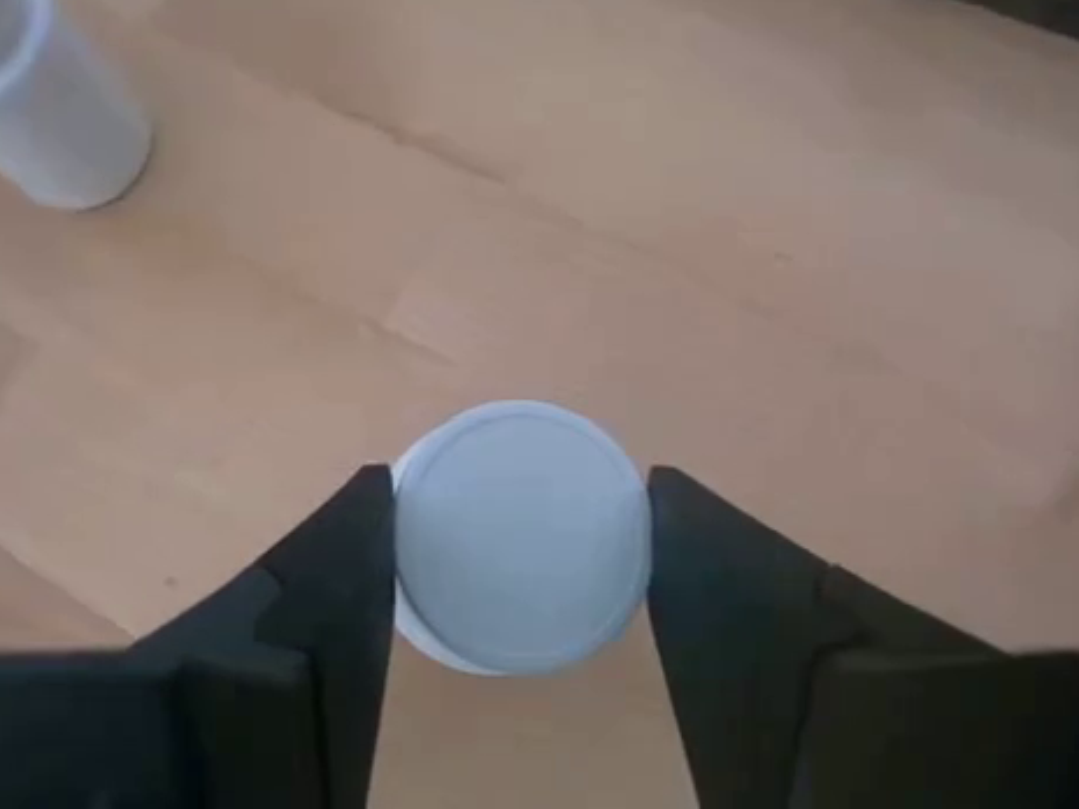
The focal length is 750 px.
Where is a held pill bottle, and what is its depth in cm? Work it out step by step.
Location: (522, 533)
Endpoints: (519, 400), (523, 672)
Size in pixels = sqrt((523 - 519)^2 + (672 - 400)^2) = 272 px
Physical size ≈ 3.4 cm
Depth = focal length * physical size / size in pixels = 750 * 3.4 / 272 = 9.4 cm
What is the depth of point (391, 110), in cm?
20.2
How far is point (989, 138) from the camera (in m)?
0.180
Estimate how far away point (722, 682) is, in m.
0.074
